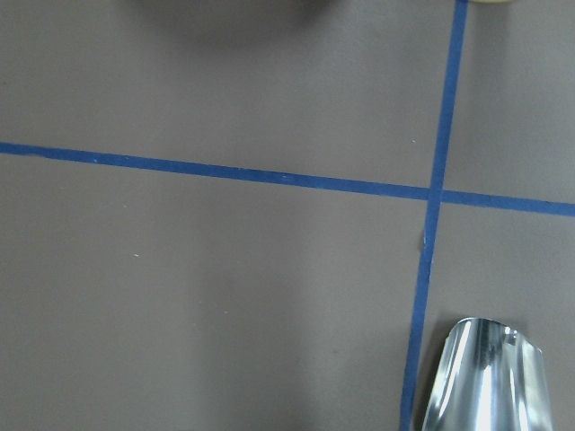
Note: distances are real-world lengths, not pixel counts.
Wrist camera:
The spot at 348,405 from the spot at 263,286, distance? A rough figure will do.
12 centimetres
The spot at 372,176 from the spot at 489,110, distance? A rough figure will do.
10 centimetres
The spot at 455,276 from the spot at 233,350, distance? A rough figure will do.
19 centimetres
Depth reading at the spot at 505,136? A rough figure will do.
33 centimetres
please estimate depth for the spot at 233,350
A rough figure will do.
35 centimetres
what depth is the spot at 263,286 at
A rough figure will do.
35 centimetres
